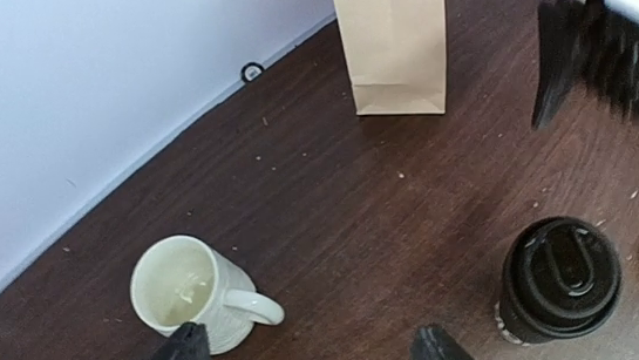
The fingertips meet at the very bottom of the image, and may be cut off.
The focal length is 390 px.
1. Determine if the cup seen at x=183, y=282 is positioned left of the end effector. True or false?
true
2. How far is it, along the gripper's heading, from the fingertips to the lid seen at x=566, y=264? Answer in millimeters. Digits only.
98
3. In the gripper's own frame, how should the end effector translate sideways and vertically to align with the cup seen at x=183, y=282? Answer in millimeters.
left 131 and down 201
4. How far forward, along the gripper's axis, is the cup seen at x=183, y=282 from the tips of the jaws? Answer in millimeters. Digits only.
218
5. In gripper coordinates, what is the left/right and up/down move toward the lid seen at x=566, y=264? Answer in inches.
right 6.6 and down 2.9
